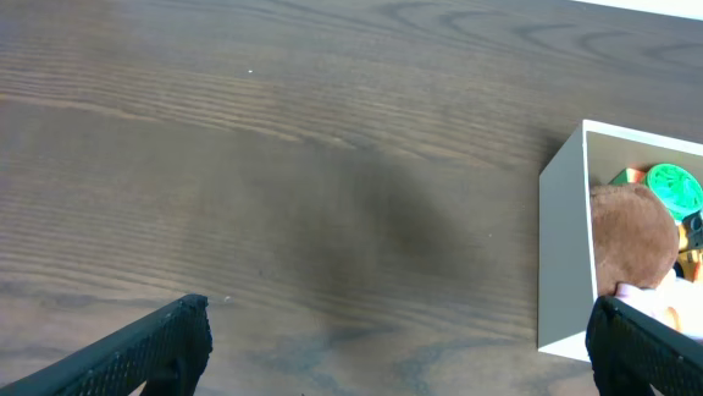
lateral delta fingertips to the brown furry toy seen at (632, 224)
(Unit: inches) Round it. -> right 8
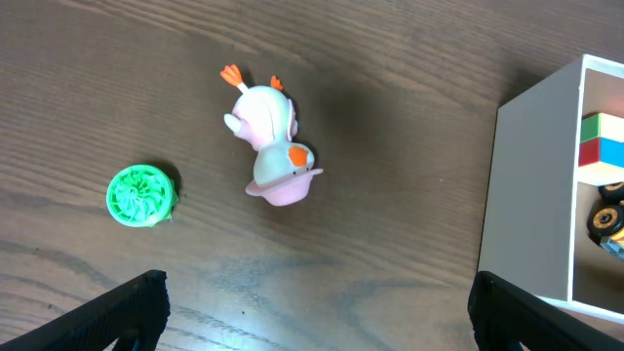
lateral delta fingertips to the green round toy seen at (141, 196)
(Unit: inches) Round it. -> left 6
